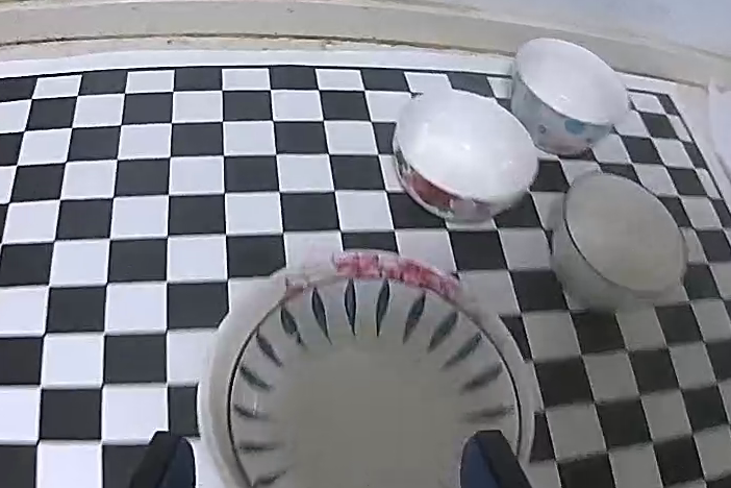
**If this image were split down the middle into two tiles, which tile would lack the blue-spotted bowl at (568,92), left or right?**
left

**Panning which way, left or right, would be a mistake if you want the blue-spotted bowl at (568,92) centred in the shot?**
left

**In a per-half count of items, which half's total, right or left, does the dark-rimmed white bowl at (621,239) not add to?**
left

